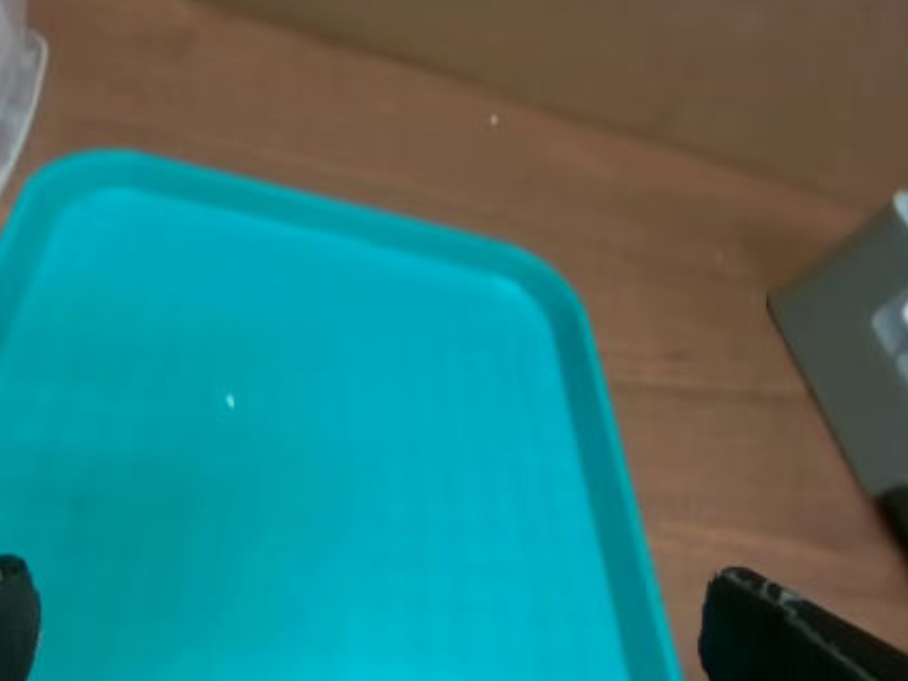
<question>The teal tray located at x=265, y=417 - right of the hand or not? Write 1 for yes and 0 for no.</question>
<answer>0</answer>
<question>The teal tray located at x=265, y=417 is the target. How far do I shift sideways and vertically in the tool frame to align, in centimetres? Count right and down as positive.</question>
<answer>[-5, 9]</answer>
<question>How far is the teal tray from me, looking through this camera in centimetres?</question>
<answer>31</answer>
